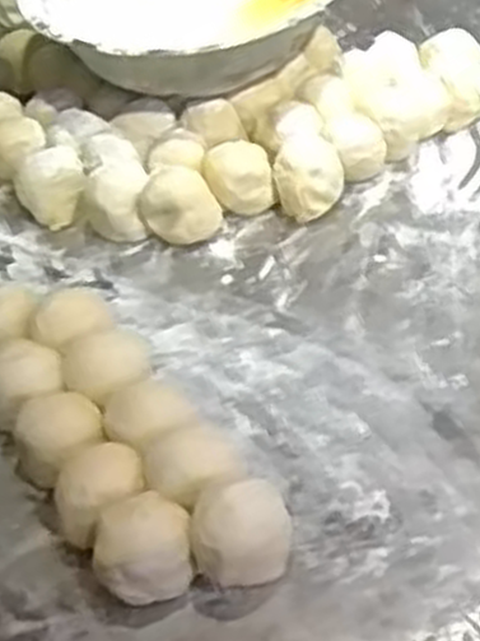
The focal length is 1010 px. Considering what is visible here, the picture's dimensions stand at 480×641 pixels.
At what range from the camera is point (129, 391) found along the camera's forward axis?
63.6 centimetres

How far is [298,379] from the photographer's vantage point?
68.6cm

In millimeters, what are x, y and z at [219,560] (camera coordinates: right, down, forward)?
(-10, 127, 559)

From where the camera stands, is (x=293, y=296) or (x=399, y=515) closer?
(x=399, y=515)

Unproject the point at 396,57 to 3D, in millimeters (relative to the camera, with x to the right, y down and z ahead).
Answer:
(138, -232, 873)

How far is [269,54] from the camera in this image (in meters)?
0.793

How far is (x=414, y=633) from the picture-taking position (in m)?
0.556

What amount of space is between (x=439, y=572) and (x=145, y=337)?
269 millimetres

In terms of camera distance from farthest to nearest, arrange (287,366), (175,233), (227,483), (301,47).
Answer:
(301,47), (175,233), (287,366), (227,483)

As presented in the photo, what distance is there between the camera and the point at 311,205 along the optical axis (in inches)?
30.94

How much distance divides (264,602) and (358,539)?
0.212 feet

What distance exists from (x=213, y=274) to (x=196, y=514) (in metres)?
0.245

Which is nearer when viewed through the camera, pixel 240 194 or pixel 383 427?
pixel 383 427

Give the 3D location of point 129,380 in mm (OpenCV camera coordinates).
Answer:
(-69, 37, 651)

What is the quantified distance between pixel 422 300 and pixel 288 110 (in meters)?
0.209

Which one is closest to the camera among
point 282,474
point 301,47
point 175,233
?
point 282,474

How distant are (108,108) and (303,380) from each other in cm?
32.4

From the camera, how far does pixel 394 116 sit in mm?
816

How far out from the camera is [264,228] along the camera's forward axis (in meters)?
0.804

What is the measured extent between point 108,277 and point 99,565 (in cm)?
27.0

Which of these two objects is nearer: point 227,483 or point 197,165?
point 227,483

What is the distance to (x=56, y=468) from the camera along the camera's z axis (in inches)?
24.39

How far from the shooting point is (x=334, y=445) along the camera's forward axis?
2.104ft
